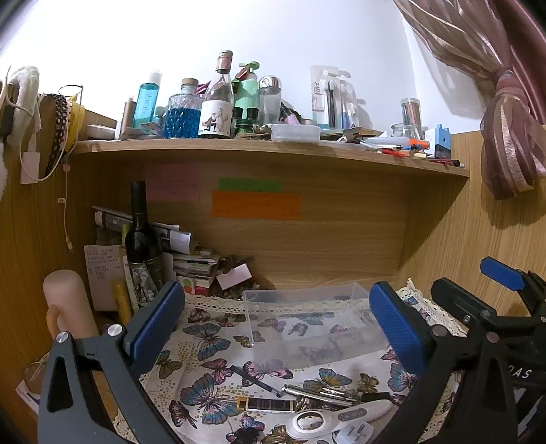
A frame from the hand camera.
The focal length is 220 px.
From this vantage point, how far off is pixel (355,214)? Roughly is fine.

0.53 m

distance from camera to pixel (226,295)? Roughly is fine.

0.45 m

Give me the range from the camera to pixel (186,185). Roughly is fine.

0.48 m

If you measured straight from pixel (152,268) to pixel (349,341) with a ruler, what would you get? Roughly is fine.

0.34 m

